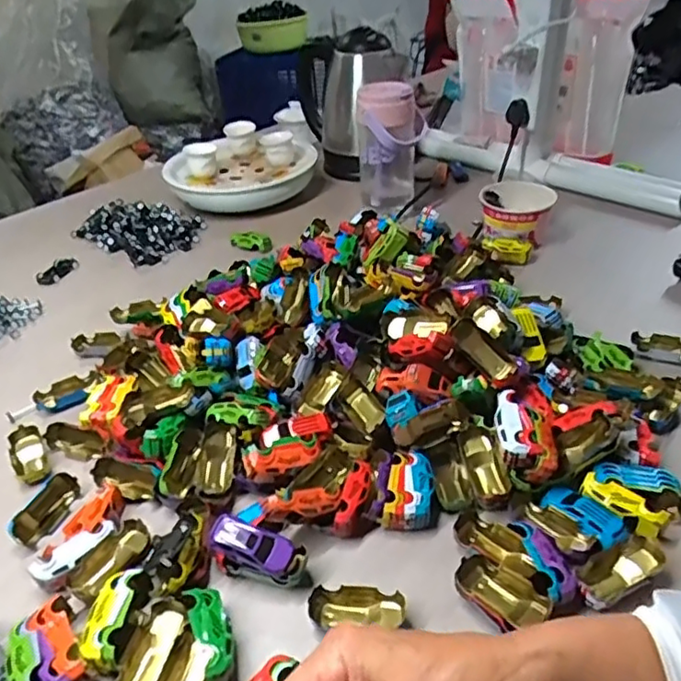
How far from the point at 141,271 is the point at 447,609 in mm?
622

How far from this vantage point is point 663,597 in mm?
319

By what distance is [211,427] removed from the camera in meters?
0.541

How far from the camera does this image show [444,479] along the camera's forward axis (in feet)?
1.713

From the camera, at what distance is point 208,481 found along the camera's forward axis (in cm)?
52.3

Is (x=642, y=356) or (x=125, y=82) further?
(x=125, y=82)

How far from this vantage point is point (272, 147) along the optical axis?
987mm

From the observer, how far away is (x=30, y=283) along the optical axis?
82.9cm

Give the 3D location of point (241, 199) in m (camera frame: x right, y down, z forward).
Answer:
(-0.154, -0.220, 0.953)

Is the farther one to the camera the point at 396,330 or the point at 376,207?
the point at 376,207

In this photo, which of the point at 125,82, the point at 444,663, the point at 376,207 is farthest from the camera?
the point at 125,82

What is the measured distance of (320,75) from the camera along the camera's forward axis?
1.038 m

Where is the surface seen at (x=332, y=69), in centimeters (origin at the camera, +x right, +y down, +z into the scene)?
(-1.3, -44.8, 101.2)

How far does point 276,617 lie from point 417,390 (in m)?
0.208

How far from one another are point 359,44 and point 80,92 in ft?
5.090

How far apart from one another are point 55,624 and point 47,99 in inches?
83.49

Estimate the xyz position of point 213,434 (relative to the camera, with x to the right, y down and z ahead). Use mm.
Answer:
(-112, 83, 540)

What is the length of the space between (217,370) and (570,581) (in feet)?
1.187

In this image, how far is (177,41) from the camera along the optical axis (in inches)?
90.93

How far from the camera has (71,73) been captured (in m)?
2.146

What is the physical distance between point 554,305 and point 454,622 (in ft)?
1.254

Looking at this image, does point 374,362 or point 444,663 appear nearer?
point 444,663

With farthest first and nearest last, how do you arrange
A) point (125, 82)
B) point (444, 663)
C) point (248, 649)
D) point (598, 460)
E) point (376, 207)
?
point (125, 82), point (376, 207), point (598, 460), point (248, 649), point (444, 663)
